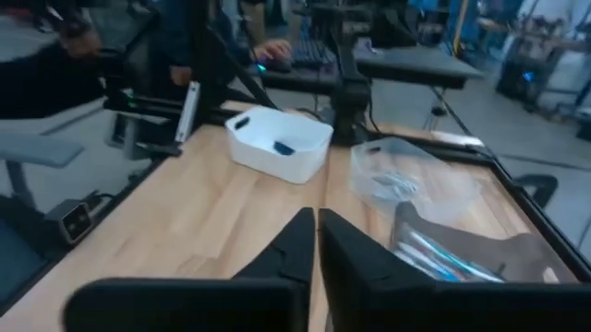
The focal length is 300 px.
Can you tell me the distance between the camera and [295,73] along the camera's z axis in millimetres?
1011

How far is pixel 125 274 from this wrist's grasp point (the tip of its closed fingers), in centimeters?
36.9

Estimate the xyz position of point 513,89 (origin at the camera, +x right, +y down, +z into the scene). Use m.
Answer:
(3.045, -1.083, 4.086)

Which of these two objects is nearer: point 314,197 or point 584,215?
point 314,197

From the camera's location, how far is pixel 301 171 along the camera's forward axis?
0.569 m

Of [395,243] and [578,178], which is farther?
[578,178]

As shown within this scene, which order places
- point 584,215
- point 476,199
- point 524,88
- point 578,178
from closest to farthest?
1. point 476,199
2. point 584,215
3. point 578,178
4. point 524,88

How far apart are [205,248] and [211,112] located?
17.88 inches

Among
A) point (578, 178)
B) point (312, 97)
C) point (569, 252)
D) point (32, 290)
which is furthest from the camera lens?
point (578, 178)

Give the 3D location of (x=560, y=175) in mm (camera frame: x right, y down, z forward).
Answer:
(2193, 59, 2426)

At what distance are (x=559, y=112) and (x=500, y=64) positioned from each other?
1059mm

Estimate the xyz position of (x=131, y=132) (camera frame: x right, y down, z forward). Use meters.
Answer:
(-0.390, -0.088, 0.722)

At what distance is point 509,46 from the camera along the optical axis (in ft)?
13.437

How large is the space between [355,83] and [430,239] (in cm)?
38.8

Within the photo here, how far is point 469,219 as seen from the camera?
541 mm

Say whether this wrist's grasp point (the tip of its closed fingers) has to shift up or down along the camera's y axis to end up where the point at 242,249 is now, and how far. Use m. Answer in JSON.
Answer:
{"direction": "down", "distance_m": 0.099}

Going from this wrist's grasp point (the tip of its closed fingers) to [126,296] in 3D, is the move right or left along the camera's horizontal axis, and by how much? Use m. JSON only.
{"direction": "left", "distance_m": 0.030}

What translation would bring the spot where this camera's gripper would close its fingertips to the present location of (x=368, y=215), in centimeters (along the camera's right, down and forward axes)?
(12.3, 6.4, 41.6)

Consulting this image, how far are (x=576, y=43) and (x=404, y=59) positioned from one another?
4.167m

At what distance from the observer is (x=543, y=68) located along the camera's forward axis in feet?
12.584

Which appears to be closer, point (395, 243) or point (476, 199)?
point (395, 243)

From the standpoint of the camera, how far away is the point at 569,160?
2.694 metres

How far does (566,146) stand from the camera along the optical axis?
295.9 centimetres

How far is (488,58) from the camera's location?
14.083 ft

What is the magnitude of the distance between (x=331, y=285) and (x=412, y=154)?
2.273ft

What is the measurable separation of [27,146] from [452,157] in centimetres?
93.7

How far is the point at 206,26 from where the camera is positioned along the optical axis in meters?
0.645
